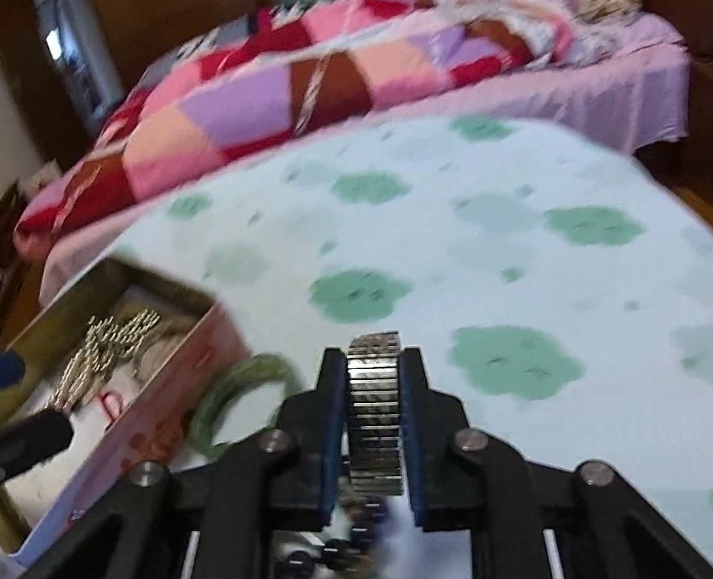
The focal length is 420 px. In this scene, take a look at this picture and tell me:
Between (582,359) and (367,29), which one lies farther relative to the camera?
(367,29)

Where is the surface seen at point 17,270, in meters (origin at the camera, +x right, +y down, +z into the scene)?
(-1.767, -0.055, 1.636)

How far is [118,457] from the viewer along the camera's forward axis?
6.98 inches

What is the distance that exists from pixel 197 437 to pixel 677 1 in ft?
5.408

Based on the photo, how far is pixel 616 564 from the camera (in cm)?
4.5

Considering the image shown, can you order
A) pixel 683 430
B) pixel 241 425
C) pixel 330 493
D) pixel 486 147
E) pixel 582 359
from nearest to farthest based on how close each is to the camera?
pixel 330 493
pixel 683 430
pixel 582 359
pixel 241 425
pixel 486 147

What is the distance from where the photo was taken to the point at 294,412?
9.4 cm

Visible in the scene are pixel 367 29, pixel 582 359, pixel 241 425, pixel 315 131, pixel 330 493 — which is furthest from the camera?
pixel 367 29

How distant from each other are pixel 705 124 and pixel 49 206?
1857mm

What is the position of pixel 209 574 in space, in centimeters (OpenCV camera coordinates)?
(-2.2, 4.3, 4.9)

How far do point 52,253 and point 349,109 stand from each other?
2.530ft

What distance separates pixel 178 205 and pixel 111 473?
12.15 inches

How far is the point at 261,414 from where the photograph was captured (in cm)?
22.4

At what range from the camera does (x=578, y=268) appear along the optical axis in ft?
0.769

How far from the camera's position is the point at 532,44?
88.2cm

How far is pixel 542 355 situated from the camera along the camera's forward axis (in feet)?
0.669

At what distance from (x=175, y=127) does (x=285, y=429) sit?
2.925 ft

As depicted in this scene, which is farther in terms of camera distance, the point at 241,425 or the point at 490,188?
the point at 490,188

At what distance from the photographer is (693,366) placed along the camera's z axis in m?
0.163

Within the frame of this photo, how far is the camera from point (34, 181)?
2236mm

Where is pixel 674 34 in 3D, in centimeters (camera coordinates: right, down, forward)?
(106.6, -82.2, 88.2)

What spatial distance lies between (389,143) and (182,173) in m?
0.578

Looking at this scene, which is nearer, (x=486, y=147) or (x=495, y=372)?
(x=495, y=372)
